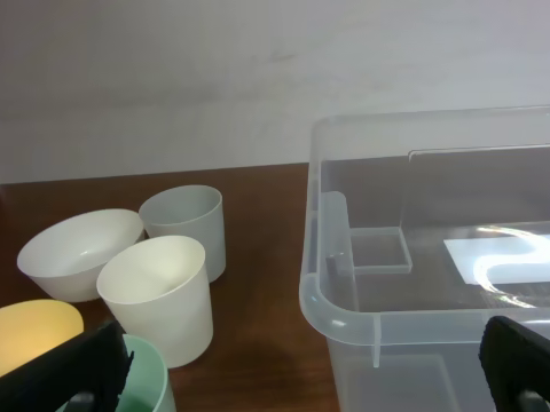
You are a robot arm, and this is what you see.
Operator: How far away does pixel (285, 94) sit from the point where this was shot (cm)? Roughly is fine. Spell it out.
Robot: fifty-eight centimetres
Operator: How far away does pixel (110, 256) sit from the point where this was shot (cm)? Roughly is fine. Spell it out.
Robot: forty-four centimetres
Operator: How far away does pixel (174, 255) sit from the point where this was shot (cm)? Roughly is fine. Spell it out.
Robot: thirty-two centimetres
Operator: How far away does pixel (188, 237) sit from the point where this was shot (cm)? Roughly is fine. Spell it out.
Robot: thirty-four centimetres
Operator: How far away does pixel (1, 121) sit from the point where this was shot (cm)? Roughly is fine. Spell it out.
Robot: sixty-five centimetres
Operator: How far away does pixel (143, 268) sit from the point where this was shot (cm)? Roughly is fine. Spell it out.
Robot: thirty-one centimetres
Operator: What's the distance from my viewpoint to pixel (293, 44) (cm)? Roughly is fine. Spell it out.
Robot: fifty-four centimetres
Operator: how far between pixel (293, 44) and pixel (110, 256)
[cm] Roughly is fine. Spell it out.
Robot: thirty-eight centimetres
